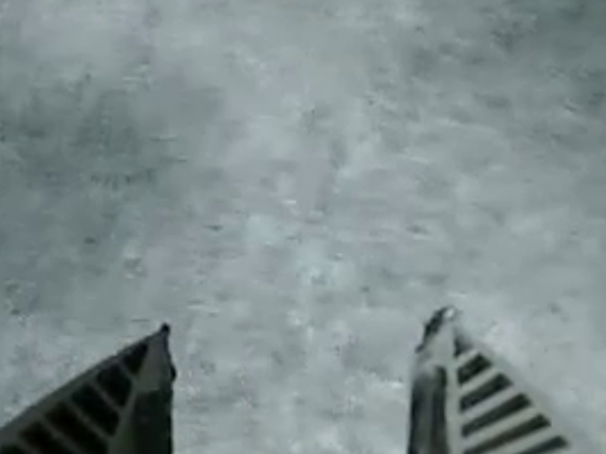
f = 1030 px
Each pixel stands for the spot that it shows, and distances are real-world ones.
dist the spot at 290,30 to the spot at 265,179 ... 33 millimetres
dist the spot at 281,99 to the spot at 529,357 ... 73 millimetres
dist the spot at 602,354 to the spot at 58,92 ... 128 millimetres
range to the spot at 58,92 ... 230 millimetres
